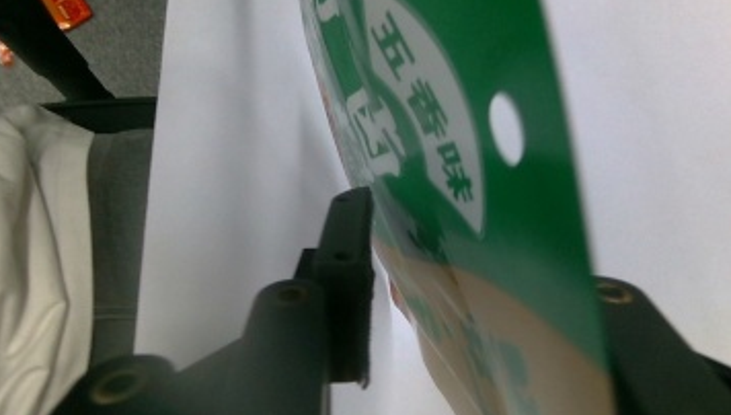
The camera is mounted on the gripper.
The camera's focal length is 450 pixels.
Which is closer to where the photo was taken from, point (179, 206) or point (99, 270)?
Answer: Point (179, 206) is closer.
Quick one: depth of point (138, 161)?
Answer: The depth is 17.0 in.
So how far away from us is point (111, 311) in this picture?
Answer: 15.5 in from the camera.
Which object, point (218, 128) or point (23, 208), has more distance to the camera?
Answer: I think point (23, 208).
